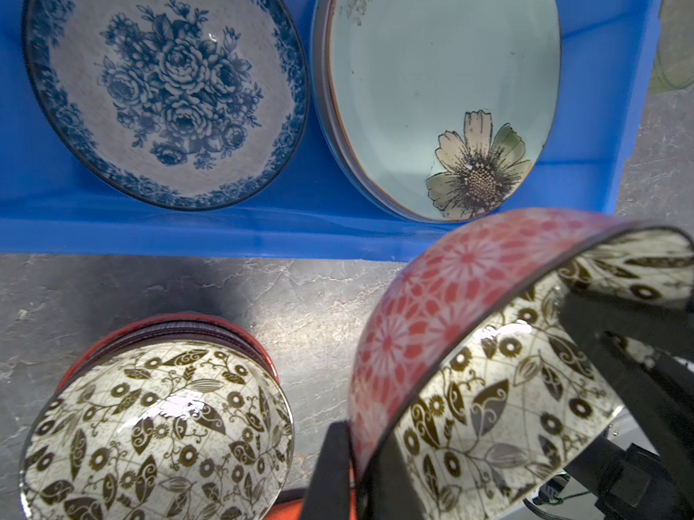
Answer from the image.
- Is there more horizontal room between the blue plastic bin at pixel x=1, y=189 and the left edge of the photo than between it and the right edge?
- no
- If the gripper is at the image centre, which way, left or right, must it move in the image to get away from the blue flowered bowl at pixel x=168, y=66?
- right
